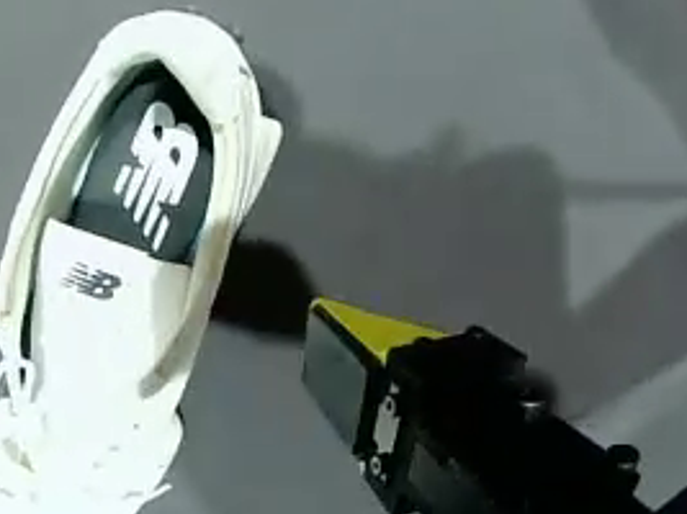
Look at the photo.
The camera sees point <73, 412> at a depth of 18.8 centimetres.
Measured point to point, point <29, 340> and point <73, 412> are 3.4 centimetres apart.
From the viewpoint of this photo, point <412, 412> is 8.3 centimetres away.
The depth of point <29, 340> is 18.2 centimetres.
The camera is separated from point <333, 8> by 27.4 centimetres.
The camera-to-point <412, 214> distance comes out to 29.6 centimetres.
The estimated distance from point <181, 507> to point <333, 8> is 29.3 centimetres.
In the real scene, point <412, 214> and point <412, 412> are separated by 21.9 centimetres, point to point.
